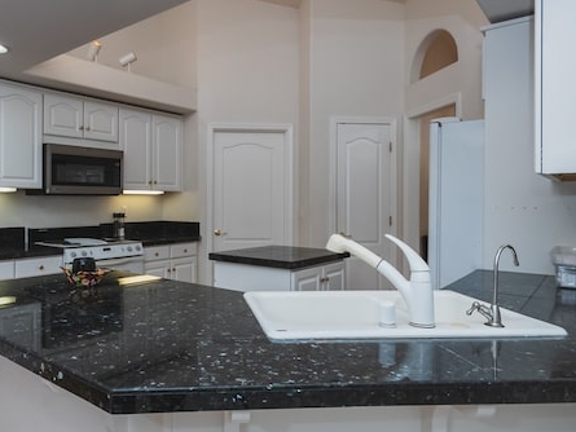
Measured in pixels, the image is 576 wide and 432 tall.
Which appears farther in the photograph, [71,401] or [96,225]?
[96,225]

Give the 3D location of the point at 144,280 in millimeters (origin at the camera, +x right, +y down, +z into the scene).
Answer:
(-604, 269, 1836)

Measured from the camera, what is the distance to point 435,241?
274 cm

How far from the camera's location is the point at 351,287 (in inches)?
175

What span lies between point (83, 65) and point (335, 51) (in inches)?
91.1

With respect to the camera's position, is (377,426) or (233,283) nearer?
(377,426)

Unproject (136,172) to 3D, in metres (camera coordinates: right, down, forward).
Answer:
(-1.44, -0.41, 4.15)

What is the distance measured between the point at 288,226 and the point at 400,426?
360cm

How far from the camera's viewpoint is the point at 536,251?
220 centimetres

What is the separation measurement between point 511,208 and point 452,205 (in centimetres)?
47

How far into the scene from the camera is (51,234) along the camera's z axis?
3.75m

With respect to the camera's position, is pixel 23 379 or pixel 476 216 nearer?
pixel 23 379

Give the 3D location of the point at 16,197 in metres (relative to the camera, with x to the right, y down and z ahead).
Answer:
(-2.24, -0.15, 3.52)

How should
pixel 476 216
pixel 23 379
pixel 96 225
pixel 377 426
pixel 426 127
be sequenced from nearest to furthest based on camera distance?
pixel 377 426, pixel 23 379, pixel 476 216, pixel 96 225, pixel 426 127

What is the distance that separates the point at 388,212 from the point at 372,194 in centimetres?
24

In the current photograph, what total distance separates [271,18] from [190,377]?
14.8ft

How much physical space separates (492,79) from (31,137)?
3.13 meters

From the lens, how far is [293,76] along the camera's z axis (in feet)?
15.3

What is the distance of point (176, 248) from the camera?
428 centimetres

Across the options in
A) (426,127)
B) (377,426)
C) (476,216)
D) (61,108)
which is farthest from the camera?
(426,127)

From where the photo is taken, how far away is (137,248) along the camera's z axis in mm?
3745

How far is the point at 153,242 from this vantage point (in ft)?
13.1

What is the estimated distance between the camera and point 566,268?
1.90m
